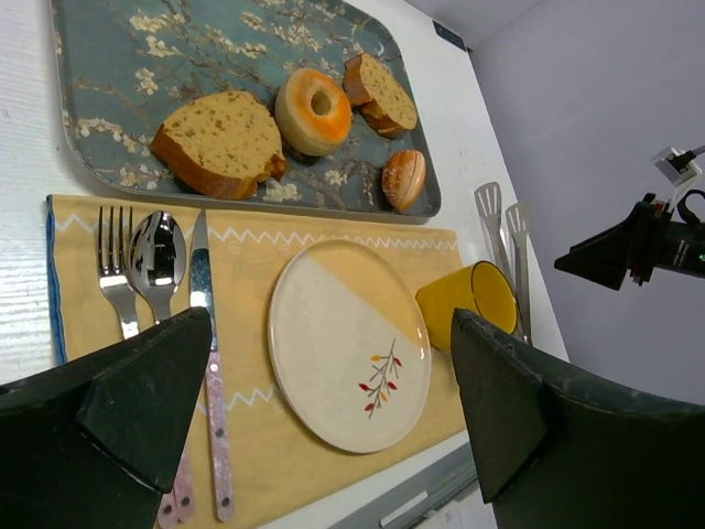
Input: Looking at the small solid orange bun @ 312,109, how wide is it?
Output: Just about 3.1 in.
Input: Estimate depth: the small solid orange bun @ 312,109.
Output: Close to 16.8 in.
